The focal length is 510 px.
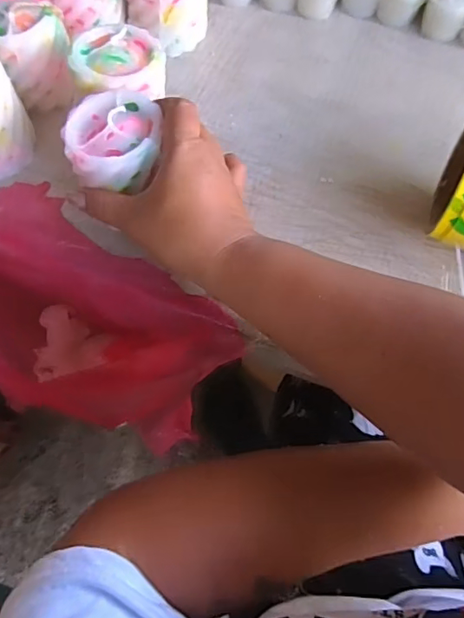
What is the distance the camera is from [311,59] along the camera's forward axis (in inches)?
17.44

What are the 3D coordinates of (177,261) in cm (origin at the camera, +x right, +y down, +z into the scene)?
(-3.2, -2.8, 29.6)

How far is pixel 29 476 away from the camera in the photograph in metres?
1.017

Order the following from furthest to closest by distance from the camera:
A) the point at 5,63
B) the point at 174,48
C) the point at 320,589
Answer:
the point at 174,48, the point at 320,589, the point at 5,63

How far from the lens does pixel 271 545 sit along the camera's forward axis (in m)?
0.276

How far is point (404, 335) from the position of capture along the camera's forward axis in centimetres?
24.1

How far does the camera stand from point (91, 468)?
103.5 centimetres

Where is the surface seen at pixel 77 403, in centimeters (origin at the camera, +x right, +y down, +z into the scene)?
(-13.7, 8.3, 45.0)

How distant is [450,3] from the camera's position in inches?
16.72

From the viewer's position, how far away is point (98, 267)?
14.51 inches

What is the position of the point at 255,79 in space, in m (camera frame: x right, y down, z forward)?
(0.020, -0.201, 0.434)

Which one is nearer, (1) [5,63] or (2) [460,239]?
(2) [460,239]

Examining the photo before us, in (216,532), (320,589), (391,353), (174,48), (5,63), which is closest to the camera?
(391,353)

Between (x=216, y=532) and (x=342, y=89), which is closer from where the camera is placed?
(x=216, y=532)

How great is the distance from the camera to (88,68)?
33.6cm

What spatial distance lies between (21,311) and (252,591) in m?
0.387

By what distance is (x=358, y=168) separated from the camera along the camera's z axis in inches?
15.65

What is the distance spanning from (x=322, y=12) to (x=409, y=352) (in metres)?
0.369

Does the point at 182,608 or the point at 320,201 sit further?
the point at 320,201

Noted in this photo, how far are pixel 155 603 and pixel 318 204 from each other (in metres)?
0.278

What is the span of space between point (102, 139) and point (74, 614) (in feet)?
0.851

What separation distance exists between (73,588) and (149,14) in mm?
412

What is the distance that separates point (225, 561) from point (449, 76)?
0.422 m
